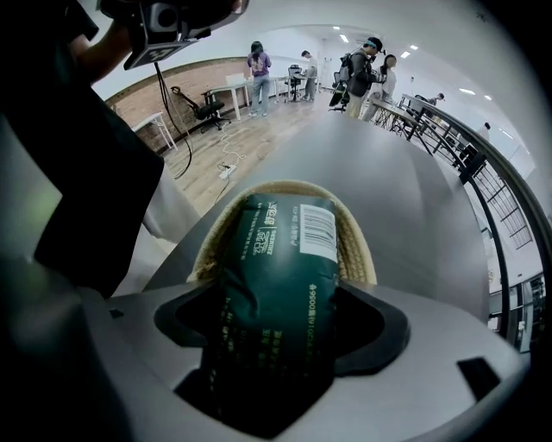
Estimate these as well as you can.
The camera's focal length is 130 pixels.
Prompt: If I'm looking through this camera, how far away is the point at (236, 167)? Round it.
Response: 154 cm.

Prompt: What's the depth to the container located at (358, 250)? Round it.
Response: 10 cm.

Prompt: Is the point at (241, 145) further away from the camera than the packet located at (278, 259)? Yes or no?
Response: Yes.

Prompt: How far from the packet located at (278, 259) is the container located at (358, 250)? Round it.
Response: 7 cm.

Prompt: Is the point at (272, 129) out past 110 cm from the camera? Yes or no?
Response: Yes.

